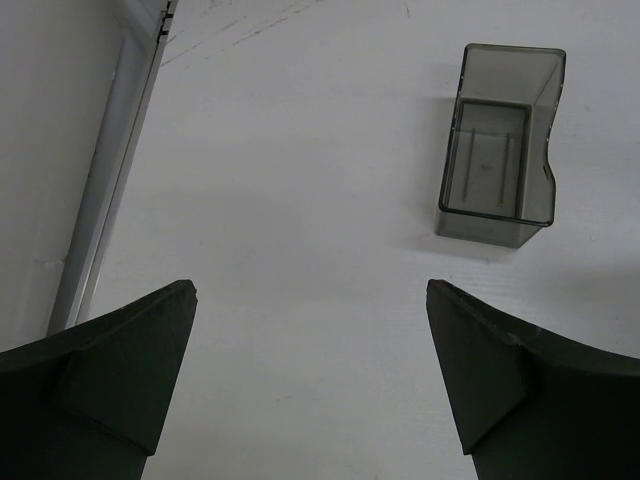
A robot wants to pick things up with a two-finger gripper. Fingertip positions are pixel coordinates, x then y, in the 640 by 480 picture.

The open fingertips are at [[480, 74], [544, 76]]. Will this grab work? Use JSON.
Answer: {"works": false, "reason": "too_narrow"}

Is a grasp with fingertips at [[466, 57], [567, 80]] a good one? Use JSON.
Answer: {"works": false, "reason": "slips"}

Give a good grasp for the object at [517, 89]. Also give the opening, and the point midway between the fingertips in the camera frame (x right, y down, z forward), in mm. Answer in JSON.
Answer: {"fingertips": [[441, 140], [552, 154]], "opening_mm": 90, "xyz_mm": [147, -84, 331]}

